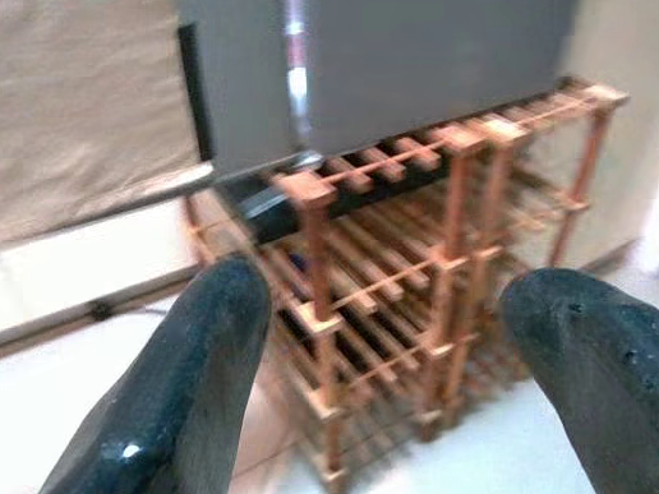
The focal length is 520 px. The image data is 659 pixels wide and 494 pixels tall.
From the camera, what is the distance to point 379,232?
73.8 centimetres

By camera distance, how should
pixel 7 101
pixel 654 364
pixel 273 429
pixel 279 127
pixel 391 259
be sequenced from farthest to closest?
1. pixel 273 429
2. pixel 391 259
3. pixel 279 127
4. pixel 7 101
5. pixel 654 364

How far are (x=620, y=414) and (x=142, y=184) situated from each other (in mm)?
406

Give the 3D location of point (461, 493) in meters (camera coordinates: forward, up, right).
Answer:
(0.844, -0.411, 0.221)

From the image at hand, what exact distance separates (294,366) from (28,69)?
0.55 m

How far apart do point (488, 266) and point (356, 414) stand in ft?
1.34

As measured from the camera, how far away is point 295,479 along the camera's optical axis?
878 millimetres

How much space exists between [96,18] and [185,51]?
0.07 m

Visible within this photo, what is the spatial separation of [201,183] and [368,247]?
0.31m

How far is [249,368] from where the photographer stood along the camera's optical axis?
0.09 meters

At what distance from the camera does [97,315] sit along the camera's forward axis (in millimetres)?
1191

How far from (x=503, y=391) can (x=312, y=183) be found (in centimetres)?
68.3

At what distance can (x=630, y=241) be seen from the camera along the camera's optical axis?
3.803ft

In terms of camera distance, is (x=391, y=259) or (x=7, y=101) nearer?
(x=7, y=101)

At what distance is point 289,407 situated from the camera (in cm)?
96.9

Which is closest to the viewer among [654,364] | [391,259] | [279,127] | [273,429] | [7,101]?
[654,364]

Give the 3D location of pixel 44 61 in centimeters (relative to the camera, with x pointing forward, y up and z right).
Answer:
(35.7, 12.5, -19.2)

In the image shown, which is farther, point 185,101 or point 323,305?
point 323,305

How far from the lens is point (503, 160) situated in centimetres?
60.4

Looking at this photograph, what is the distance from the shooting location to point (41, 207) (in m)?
0.39

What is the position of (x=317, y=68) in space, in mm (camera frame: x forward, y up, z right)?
(482, 166, -11)

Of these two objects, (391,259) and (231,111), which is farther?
(391,259)

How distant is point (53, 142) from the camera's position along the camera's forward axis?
38.0cm
